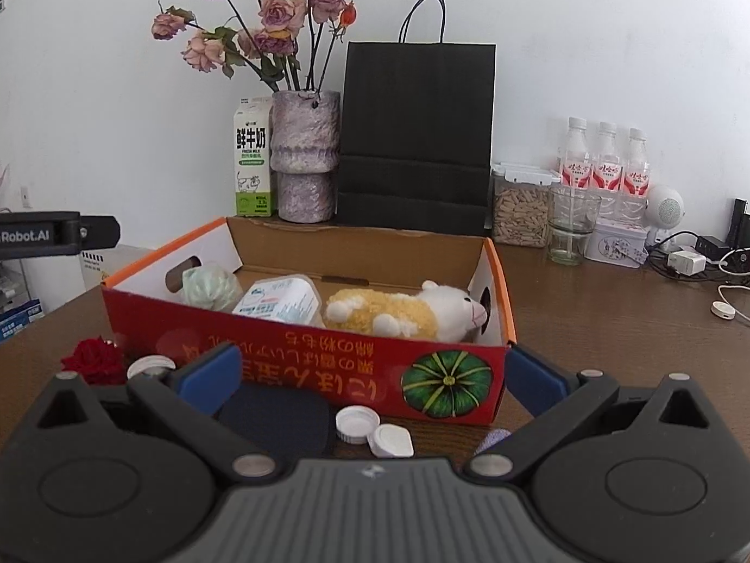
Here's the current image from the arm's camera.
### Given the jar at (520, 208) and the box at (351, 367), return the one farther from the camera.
The jar

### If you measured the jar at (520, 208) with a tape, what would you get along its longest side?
13.2cm

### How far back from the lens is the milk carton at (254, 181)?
75.2cm

